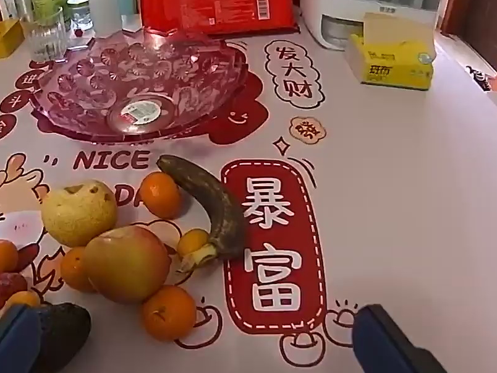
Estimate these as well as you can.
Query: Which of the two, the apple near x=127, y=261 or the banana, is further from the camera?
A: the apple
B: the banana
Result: B
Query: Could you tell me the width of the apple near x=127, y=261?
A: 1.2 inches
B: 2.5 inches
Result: B
